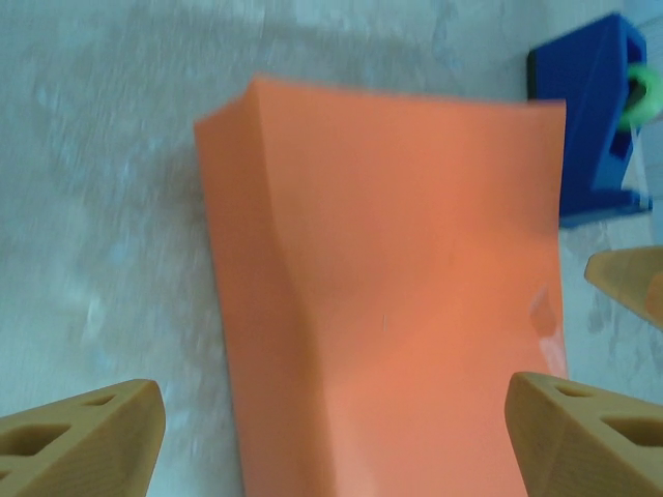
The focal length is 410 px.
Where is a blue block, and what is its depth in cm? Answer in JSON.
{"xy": [596, 114], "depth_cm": 29.6}
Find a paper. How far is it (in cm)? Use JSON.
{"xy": [394, 290], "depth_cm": 13.2}
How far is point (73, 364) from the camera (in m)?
0.138
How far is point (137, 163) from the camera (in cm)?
15.5
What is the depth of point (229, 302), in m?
0.155
